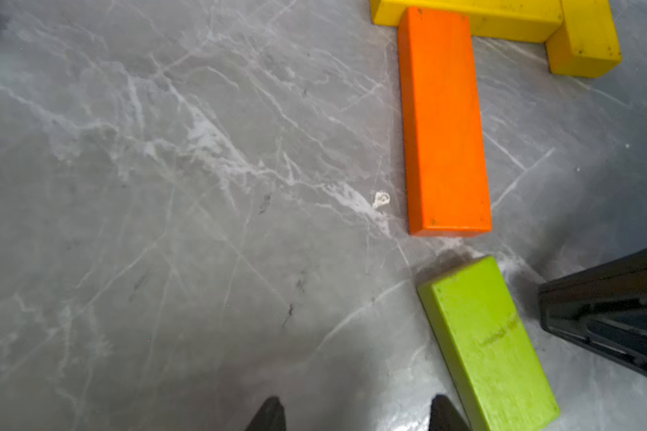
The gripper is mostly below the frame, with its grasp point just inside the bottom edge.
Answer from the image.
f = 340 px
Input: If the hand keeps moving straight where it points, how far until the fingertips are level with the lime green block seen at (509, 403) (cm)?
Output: About 1.7 cm along the axis.
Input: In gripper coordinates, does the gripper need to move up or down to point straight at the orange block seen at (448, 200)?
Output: Go up.
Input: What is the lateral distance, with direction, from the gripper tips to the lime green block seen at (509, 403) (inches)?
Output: It comes to 2.1 in to the right.
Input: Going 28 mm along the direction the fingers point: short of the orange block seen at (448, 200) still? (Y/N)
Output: Y
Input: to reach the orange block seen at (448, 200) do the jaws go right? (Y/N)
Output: Y
